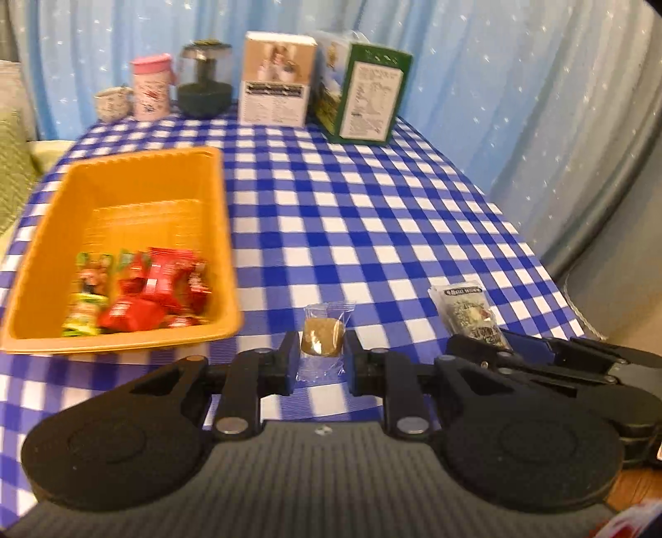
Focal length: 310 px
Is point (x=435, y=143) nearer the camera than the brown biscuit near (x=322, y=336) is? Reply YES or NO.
NO
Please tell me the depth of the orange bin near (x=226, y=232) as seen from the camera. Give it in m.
0.264
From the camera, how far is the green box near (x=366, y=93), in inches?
19.4
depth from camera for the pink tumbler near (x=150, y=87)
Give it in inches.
19.3
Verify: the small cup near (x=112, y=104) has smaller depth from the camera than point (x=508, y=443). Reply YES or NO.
NO
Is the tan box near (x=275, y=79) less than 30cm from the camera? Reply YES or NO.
NO
